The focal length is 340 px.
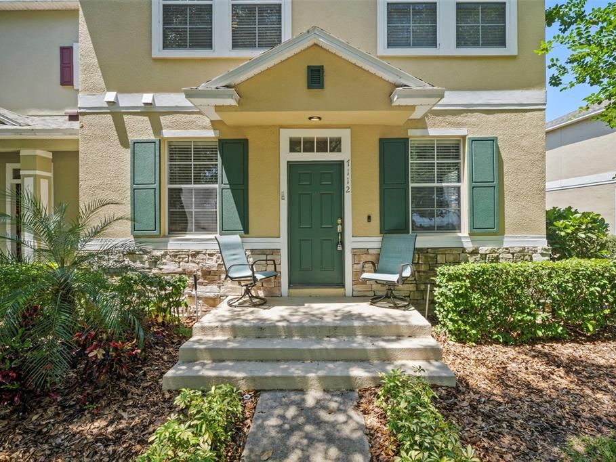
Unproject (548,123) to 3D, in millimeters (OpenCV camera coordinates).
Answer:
(10151, -4528, 14136)

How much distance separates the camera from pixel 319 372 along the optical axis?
3.53m

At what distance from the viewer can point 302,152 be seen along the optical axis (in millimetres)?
5694

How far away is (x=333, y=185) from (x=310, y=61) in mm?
1889

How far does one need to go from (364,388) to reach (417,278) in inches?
105

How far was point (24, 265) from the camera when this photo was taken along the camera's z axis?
11.8 feet

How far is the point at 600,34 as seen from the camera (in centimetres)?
460

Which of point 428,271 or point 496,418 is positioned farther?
point 428,271

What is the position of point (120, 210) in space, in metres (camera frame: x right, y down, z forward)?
(-3.17, -0.35, 5.83)

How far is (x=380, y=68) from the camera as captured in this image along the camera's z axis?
473cm

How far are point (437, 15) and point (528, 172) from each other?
10.0 ft

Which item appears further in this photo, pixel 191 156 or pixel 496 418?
pixel 191 156

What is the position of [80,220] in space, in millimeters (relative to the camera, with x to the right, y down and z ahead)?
(-2795, -130, 4240)

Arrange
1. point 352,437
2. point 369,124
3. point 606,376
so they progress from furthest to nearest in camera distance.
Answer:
point 369,124 > point 606,376 > point 352,437

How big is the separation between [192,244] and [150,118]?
2237mm

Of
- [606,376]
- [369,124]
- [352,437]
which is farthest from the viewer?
[369,124]

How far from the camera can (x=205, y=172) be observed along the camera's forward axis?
588cm

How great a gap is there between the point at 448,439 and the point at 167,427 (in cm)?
208

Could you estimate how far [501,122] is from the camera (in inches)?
224

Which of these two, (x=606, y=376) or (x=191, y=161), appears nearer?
(x=606, y=376)

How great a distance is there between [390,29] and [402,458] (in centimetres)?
609

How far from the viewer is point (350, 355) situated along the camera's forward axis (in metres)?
3.81

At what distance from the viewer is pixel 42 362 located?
3.09 metres
